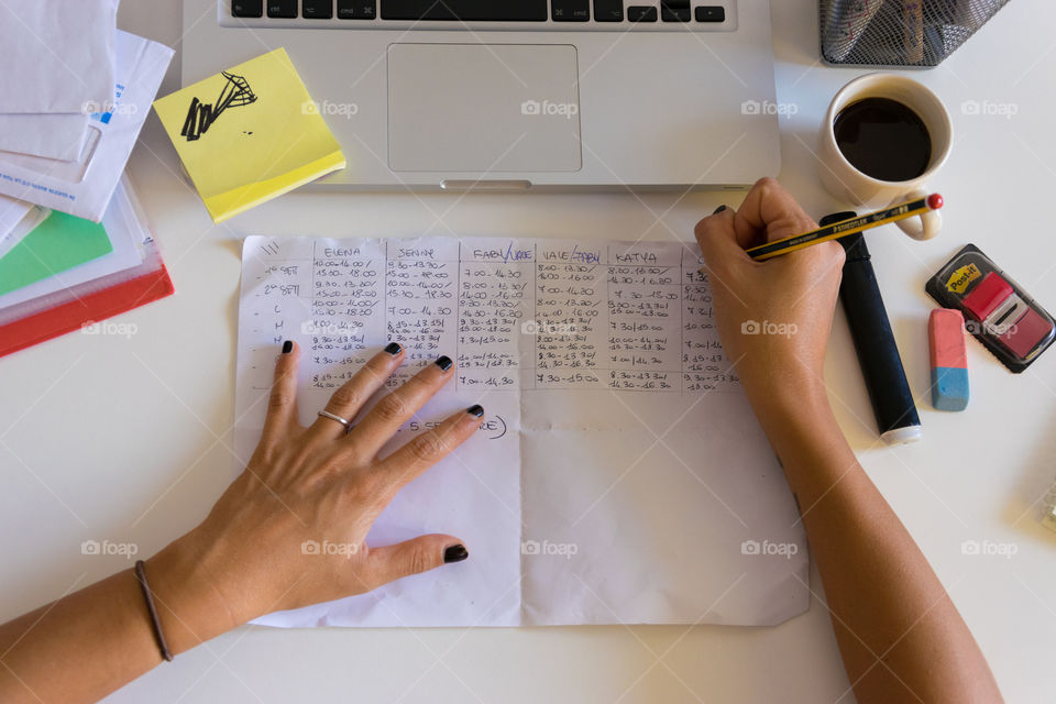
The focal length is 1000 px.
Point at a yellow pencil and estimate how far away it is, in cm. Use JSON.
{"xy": [847, 227], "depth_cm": 47.2}
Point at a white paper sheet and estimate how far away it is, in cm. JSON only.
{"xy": [557, 430], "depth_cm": 52.2}
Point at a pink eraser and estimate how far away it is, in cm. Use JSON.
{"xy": [948, 360], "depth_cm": 53.3}
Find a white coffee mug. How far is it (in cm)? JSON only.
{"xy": [871, 186], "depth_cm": 51.8}
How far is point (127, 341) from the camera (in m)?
0.522
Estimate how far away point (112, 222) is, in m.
0.530
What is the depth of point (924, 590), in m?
0.477
